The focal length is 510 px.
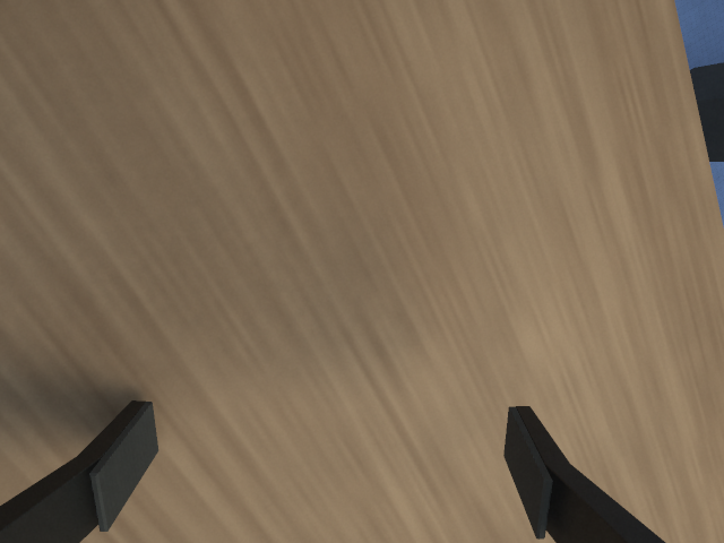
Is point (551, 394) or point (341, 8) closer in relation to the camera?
point (341, 8)

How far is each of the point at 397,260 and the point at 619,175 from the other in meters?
0.091

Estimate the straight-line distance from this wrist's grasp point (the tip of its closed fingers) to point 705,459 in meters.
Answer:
0.197

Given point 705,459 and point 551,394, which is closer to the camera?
point 551,394

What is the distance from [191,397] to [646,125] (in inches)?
7.08

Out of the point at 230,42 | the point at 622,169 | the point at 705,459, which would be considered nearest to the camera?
the point at 230,42

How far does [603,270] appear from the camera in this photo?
0.623 feet

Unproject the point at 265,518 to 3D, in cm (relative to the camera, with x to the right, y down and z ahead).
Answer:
(-3.1, 7.9, 16.2)

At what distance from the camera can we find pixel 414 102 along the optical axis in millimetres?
151

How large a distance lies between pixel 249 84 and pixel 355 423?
108mm

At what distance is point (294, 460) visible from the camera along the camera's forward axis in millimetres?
162

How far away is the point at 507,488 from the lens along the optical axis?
19.5cm

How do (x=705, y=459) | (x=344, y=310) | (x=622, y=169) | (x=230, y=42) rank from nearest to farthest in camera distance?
(x=230, y=42), (x=344, y=310), (x=622, y=169), (x=705, y=459)

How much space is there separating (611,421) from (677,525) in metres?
0.079

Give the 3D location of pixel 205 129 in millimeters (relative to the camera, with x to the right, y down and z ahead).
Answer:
(-41, -37, 133)

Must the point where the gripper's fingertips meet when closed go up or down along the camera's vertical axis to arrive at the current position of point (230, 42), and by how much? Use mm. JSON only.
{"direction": "up", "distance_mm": 103}

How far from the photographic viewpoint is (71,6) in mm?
118

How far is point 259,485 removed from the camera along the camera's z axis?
0.159 m

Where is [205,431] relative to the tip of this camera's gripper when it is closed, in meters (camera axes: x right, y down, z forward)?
(-0.037, 0.004, 0.009)

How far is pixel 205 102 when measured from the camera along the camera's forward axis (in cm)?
13.2

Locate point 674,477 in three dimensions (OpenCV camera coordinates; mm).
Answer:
(142, 94, 229)

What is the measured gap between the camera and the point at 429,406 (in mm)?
175

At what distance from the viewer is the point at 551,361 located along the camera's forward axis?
0.190 m

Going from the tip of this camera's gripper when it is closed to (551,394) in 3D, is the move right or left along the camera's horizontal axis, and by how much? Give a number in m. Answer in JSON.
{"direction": "right", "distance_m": 0.081}

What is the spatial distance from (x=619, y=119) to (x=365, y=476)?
152 mm

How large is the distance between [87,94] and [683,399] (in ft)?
0.817
